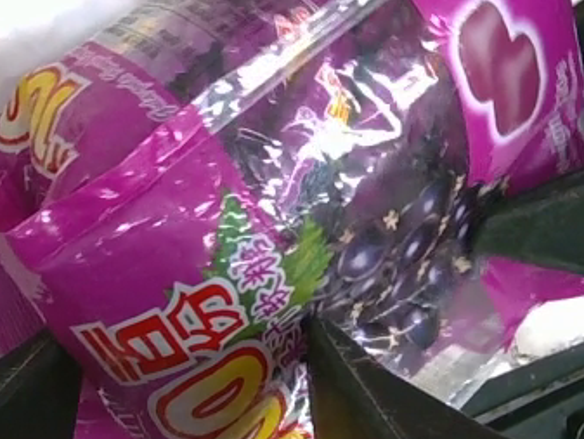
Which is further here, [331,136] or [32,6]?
[32,6]

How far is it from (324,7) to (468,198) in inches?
2.35

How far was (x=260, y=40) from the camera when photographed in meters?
0.121

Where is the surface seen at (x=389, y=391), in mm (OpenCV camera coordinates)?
(14, 26, 102)

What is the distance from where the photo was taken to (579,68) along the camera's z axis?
0.174 metres

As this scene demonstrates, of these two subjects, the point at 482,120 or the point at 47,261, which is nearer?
the point at 47,261

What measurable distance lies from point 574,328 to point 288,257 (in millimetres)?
305

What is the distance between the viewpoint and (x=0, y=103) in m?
0.156

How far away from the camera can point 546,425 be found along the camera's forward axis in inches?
15.34

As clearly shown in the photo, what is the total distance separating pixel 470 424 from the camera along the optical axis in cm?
9.1

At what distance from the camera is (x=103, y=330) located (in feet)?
0.378

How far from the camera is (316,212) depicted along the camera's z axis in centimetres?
13.0

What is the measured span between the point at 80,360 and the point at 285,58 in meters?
0.066

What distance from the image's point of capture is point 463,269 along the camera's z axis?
0.174 meters

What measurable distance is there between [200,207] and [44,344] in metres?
0.040

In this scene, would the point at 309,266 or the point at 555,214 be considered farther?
the point at 555,214

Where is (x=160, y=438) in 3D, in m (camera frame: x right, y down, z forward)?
(-0.026, 0.044, 0.132)

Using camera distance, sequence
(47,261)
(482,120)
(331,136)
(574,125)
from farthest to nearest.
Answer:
1. (574,125)
2. (482,120)
3. (331,136)
4. (47,261)

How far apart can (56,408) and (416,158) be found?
8.7 centimetres

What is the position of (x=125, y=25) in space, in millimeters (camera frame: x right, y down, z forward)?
(-34, -39, 135)

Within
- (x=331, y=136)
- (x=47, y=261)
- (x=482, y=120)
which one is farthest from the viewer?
(x=482, y=120)

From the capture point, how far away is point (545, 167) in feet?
0.582

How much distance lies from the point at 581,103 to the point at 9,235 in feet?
0.467
